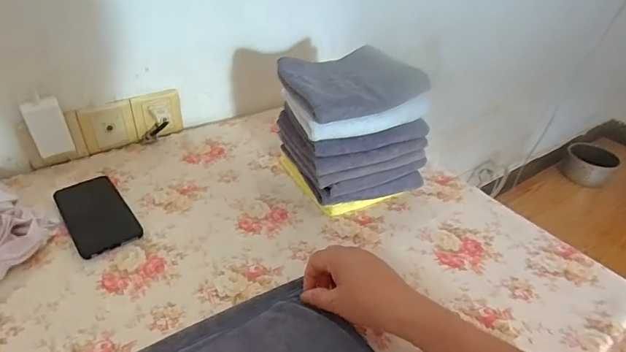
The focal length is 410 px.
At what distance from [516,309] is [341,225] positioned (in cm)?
24.3

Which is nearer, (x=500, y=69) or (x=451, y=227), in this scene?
(x=451, y=227)

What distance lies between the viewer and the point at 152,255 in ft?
1.731

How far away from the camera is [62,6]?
59.9 centimetres

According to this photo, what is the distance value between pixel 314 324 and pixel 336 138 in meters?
0.239

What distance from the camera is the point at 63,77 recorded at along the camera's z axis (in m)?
0.639

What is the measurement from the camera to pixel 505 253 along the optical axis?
566 millimetres

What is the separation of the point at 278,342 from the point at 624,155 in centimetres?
240.2

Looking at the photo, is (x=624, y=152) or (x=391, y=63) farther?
(x=624, y=152)

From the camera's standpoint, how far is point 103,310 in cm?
46.0

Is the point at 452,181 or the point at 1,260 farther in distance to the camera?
the point at 452,181

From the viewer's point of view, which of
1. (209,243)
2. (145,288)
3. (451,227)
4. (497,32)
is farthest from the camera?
(497,32)

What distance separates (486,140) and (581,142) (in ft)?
3.523

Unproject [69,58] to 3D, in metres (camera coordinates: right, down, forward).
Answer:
(-0.378, -0.183, 0.634)

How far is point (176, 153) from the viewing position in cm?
72.8

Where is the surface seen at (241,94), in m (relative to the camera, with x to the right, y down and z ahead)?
(-0.142, -0.163, 0.816)

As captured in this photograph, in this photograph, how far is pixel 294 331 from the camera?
43.3 cm

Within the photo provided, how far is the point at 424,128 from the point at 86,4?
54.0 centimetres

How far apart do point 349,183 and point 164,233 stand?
265 mm

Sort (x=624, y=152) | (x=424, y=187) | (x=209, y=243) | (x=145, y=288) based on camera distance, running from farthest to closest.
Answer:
(x=624, y=152)
(x=424, y=187)
(x=209, y=243)
(x=145, y=288)

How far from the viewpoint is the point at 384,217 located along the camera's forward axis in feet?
2.023

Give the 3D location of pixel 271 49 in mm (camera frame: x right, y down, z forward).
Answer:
(-84, -257, 827)

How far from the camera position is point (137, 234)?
0.553 meters
